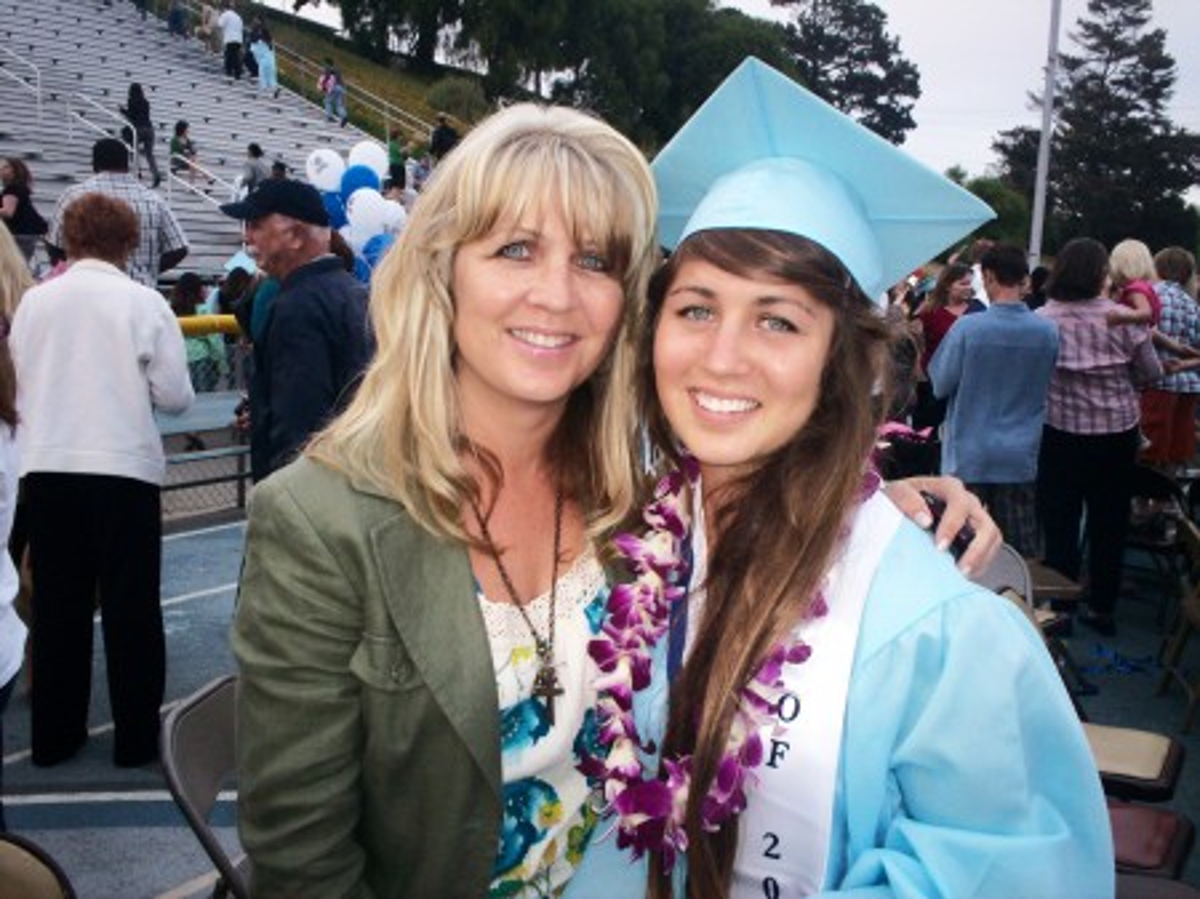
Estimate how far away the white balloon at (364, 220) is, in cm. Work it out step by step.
Edges: (367, 187), (359, 246)
Real span ≈ 39.6 cm
Span in pixels = sqrt((367 - 359)^2 + (246 - 187)^2) = 60 px
Focal length ≈ 1090 px
Distance = focal length * real span / span in pixels = 1090 * 39.6 / 60 = 719.4 cm
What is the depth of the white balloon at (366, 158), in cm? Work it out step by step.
Edges: (347, 158), (388, 158)
Real span ≈ 32.0 cm
Span in pixels = 388 - 347 = 41 px
Distance = focal length * real span / span in pixels = 1090 * 32.0 / 41 = 850.7 cm
